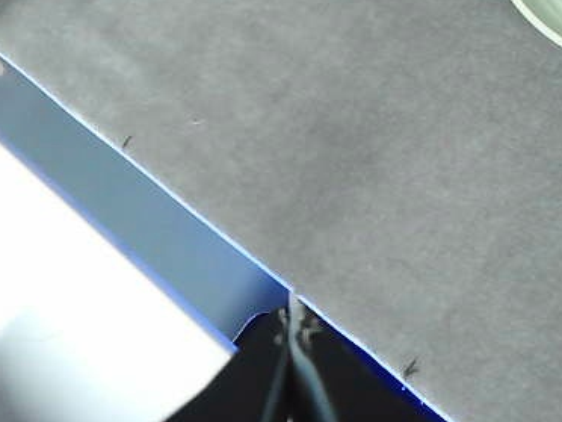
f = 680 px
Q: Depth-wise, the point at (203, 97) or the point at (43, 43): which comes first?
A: The point at (203, 97)
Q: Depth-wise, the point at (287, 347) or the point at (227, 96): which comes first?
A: The point at (287, 347)
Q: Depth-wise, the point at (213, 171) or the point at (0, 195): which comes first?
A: The point at (213, 171)
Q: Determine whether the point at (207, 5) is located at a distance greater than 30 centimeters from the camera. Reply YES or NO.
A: YES
